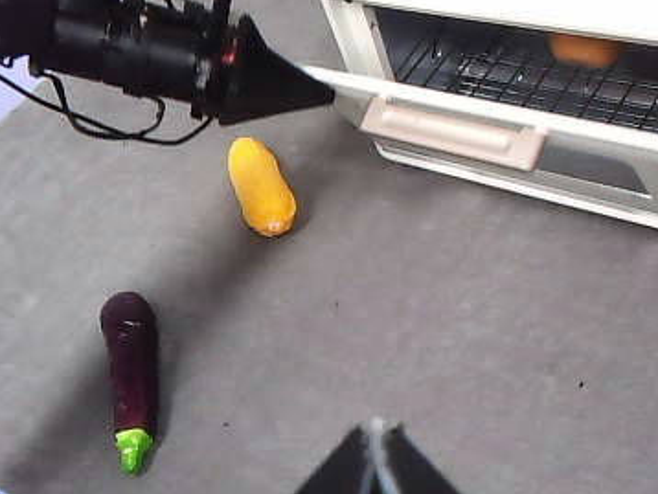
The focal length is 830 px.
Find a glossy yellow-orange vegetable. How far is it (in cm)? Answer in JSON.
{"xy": [263, 191], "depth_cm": 74.9}
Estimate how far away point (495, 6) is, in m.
0.548
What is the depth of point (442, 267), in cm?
69.3
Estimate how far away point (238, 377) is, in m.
0.678
